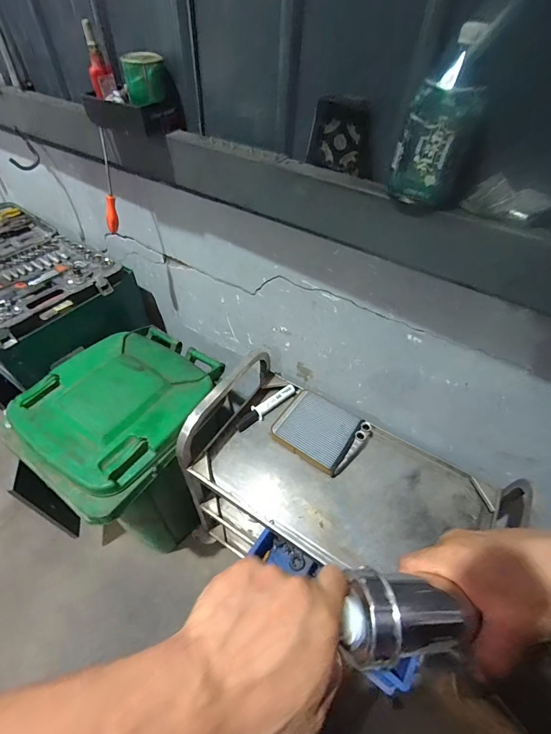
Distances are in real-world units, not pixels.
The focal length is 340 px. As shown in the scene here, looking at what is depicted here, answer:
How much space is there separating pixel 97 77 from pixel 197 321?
0.690 m

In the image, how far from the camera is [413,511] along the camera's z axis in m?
0.878

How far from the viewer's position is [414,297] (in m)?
0.713

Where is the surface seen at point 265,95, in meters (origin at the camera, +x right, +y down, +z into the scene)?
(-0.019, -0.504, 0.636)

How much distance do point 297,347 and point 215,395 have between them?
30.1 cm

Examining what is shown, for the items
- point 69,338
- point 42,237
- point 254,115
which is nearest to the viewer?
point 254,115

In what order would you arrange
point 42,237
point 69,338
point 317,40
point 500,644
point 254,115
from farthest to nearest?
point 42,237 → point 69,338 → point 254,115 → point 317,40 → point 500,644

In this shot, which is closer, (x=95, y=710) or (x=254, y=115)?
(x=95, y=710)

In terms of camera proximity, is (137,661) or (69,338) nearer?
(137,661)

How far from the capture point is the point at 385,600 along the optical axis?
24.3 cm

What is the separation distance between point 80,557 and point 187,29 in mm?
1705

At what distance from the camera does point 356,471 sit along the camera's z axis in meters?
0.933

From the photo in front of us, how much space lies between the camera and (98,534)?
4.707ft

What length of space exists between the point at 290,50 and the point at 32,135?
0.910m

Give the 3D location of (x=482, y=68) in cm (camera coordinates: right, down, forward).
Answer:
(39.2, -56.8, 65.4)

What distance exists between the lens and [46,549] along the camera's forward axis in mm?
1354

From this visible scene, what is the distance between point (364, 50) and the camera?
53.6cm

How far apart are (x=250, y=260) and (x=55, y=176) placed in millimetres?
792

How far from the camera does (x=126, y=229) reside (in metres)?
1.123

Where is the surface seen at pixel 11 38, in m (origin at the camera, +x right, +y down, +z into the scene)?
(-0.690, -0.858, 0.887)

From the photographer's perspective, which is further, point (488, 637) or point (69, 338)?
point (69, 338)

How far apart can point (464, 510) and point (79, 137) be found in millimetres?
1353

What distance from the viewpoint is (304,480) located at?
904 millimetres
